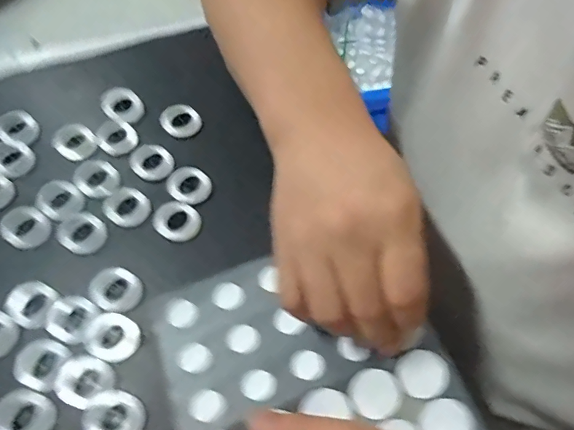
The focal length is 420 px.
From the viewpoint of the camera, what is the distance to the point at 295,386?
0.236 metres

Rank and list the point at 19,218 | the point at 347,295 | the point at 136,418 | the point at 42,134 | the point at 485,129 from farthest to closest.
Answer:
the point at 42,134 > the point at 19,218 > the point at 485,129 > the point at 136,418 > the point at 347,295

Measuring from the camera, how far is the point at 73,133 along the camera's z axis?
1.163 ft

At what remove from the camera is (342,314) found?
212 millimetres

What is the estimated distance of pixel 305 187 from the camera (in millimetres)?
229

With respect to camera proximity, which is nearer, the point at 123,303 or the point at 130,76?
the point at 123,303

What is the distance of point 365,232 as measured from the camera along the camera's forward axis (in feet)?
0.666

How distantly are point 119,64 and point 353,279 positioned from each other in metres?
0.312

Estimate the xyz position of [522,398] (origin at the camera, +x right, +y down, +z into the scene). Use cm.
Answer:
(17.0, 13.3, 27.1)

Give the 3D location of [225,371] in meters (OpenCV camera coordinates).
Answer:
(-0.037, 0.095, 0.247)

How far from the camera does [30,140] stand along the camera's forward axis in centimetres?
36.2

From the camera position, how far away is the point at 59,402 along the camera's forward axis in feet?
0.815

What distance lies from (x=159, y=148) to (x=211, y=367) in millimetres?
174

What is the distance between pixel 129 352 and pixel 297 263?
12.4 cm

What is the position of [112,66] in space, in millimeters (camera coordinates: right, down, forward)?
(-150, -125, 404)

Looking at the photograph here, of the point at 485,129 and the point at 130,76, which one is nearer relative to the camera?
the point at 485,129

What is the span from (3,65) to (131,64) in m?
0.111

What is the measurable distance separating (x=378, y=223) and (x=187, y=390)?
0.496ft

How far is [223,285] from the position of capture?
277 millimetres

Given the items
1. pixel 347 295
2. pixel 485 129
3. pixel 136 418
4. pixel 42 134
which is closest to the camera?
pixel 347 295

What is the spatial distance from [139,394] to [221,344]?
55 mm

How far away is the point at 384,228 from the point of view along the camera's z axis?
20.1 cm

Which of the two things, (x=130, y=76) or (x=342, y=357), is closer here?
(x=342, y=357)
